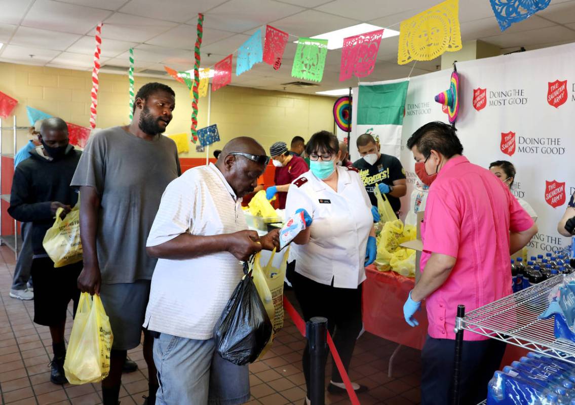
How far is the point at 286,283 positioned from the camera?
4637 mm

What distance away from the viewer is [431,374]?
77.3 inches

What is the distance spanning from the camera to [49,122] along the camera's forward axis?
304cm

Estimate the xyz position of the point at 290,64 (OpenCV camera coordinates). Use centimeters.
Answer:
(5, -235, 779)

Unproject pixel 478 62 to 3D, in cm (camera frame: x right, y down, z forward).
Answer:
(193, -142, 463)

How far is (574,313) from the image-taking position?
1.20 meters

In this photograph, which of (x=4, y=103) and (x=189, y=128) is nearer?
(x=4, y=103)

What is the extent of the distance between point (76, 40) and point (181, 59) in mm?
1716

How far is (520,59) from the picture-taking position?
425cm

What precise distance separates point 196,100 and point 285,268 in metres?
4.05

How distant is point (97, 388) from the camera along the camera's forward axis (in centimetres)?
306

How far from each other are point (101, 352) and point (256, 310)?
1029mm

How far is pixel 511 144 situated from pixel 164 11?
3.84 meters

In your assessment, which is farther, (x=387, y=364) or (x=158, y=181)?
(x=387, y=364)

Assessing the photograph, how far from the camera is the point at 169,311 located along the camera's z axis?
1678mm

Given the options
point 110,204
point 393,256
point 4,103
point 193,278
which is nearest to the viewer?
point 193,278

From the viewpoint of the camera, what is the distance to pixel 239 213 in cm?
180

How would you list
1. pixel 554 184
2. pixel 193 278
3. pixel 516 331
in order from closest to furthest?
pixel 516 331 < pixel 193 278 < pixel 554 184

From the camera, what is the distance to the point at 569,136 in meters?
3.90

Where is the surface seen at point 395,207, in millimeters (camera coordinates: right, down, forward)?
(1121, 50, 4762)

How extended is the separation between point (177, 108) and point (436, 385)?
29.4 feet

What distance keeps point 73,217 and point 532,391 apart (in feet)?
7.62

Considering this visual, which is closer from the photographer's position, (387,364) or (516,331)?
(516,331)
